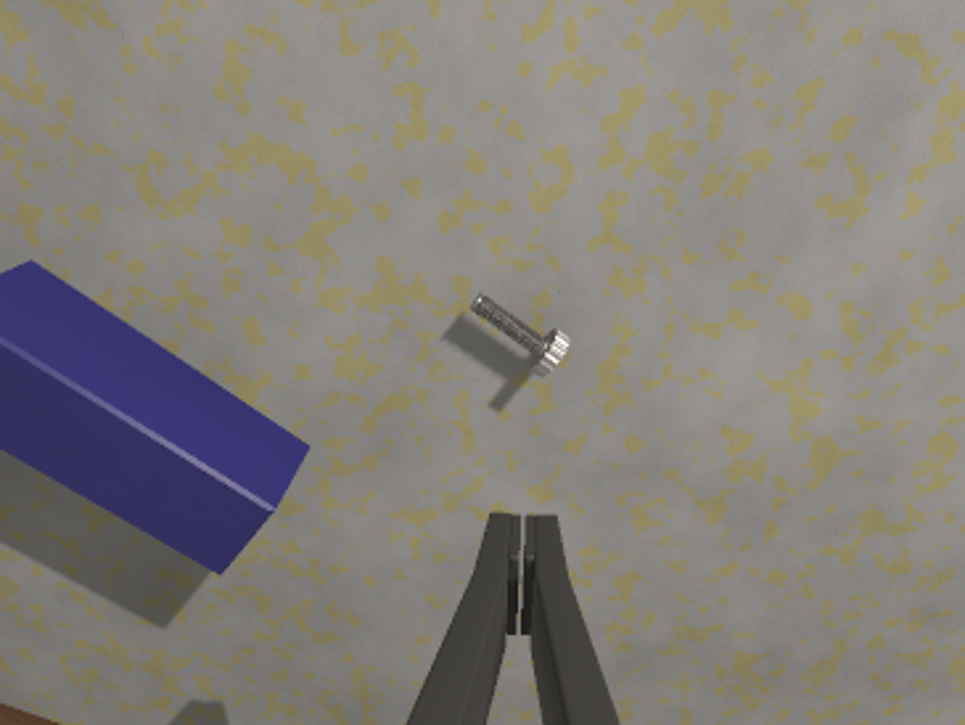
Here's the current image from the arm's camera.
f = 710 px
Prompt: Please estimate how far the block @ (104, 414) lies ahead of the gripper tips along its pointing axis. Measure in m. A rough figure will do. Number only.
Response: 0.08

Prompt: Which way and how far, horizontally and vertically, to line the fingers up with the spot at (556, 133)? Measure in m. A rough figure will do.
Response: right by 0.01, then up by 0.07

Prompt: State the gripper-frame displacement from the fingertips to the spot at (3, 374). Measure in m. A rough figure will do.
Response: left by 0.18, then up by 0.00, then forward by 0.08

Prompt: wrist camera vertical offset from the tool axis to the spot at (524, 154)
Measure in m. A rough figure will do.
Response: up by 0.07

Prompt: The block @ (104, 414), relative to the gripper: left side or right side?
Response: left

